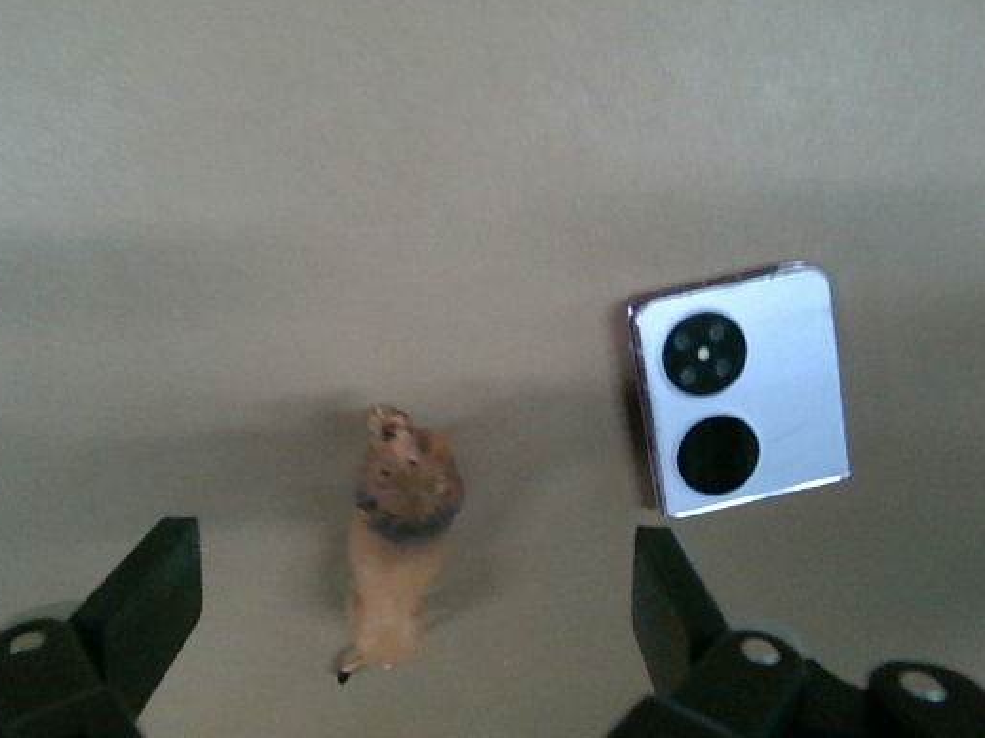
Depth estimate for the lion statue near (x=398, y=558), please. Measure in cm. 22.4 centimeters.
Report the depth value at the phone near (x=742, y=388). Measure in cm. 26.6 centimeters.
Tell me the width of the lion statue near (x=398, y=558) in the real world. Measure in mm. 30 millimeters.
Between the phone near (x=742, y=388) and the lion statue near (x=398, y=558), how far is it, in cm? 13.6 centimeters.
